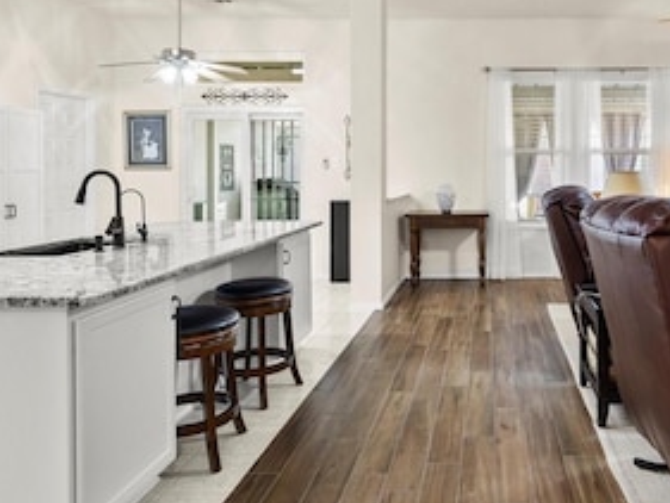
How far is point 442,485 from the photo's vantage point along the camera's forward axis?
2614mm

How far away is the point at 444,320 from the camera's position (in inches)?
204

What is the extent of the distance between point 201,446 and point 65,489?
3.44ft

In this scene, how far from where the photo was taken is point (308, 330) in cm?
459

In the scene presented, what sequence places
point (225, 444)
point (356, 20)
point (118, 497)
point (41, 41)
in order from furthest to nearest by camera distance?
point (41, 41) > point (356, 20) > point (225, 444) > point (118, 497)

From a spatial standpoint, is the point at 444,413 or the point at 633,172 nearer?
the point at 444,413

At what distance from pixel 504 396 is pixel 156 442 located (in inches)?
68.1

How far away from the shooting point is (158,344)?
2.60 meters

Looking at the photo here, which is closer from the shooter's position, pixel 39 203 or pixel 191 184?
pixel 39 203

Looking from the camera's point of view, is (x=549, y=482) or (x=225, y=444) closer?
(x=549, y=482)

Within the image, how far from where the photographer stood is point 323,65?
7.01 metres

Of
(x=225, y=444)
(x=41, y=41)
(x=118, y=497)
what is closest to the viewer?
(x=118, y=497)

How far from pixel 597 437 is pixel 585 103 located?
178 inches

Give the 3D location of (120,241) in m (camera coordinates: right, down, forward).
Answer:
(-0.93, -0.07, 3.31)

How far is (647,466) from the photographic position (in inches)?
98.6

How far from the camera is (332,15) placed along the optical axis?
6.71 metres

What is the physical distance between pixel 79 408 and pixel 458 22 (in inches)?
224

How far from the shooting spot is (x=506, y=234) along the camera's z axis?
22.3 feet

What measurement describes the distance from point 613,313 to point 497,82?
478 centimetres

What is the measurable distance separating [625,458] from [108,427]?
6.36 feet

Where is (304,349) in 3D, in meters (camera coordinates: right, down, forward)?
(-0.15, 0.63, 4.59)

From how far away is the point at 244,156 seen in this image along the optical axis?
7477mm

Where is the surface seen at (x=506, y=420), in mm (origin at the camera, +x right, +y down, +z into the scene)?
(850, 814, 3156)
